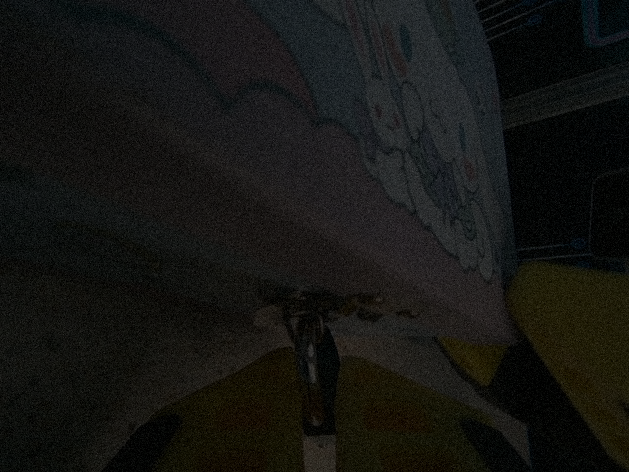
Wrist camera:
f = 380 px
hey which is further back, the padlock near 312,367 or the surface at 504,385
The surface at 504,385.
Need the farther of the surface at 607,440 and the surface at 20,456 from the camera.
The surface at 607,440.
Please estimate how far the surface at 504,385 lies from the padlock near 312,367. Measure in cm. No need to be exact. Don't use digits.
Fourteen centimetres.
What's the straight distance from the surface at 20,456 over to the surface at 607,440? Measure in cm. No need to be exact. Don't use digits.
Fifteen centimetres.
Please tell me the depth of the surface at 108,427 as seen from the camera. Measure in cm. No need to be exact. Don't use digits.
Nine centimetres.
